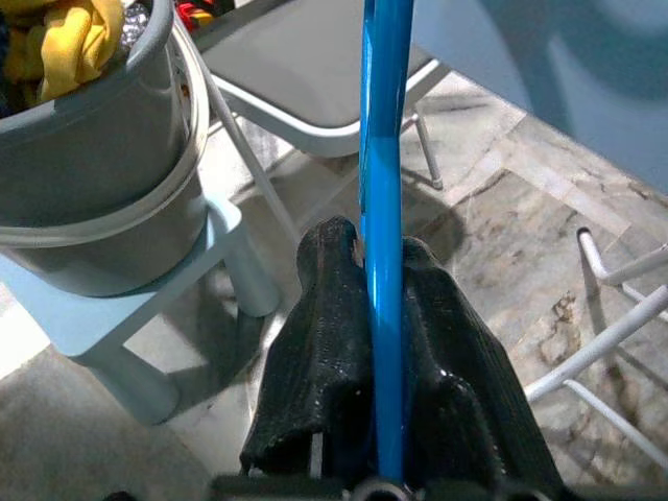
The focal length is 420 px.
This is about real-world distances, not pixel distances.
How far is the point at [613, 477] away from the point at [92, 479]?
0.881 meters

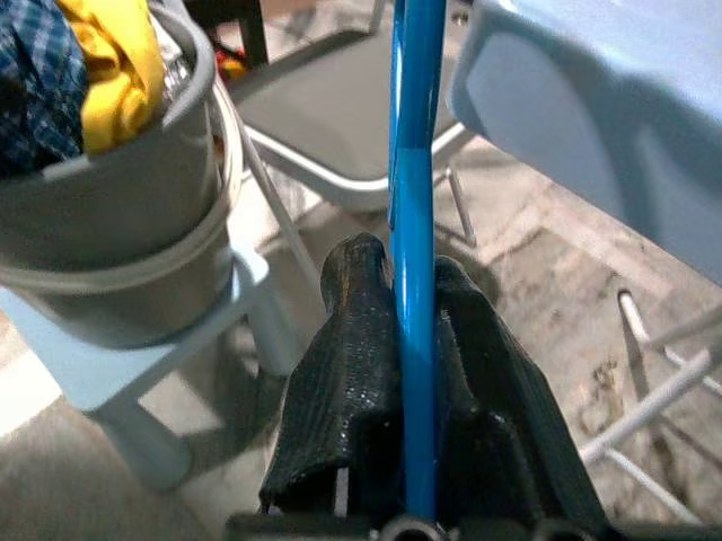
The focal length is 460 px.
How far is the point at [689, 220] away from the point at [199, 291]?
0.536 meters

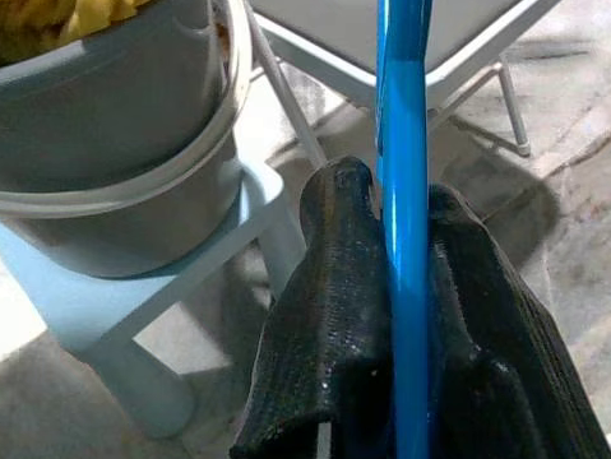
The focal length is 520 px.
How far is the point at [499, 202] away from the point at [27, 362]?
0.826 meters

